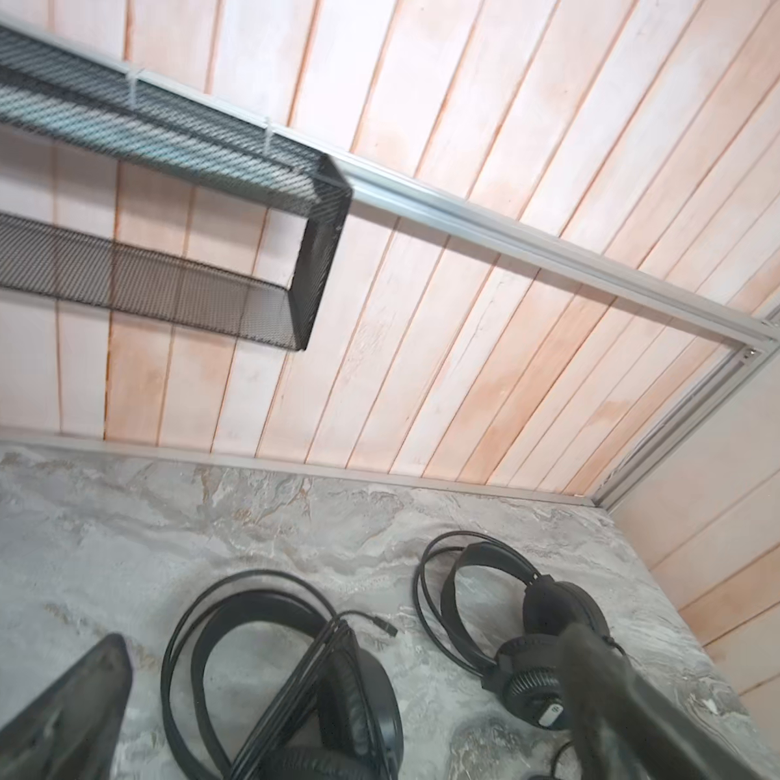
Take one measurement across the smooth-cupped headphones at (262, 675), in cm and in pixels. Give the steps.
Physical size: about 20.0 cm
Endpoints: (162, 675), (387, 675)
Apparent size = 387 - 162 = 225 px
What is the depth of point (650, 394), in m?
0.753
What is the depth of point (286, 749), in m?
0.063
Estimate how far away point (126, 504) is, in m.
0.504
